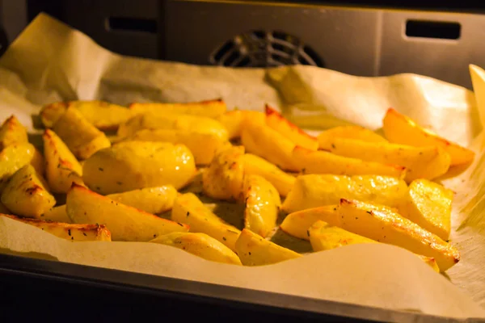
> Estimate the physical length of the potato wedge at <345, 238> from the picture. [millimetres] A rough figure will do. Tell me briefly.
Approximately 73 mm.
> wondering how long the roasted potato wedge at <344, 190> is
[millimetres] A rough figure will do. Tell me briefly.
Around 72 mm long.
> What's the distance from my viewpoint to the potato wedge at <345, 238>? [millimetres] A rough figure will do. Answer in a sentence.
Its depth is about 569 mm.
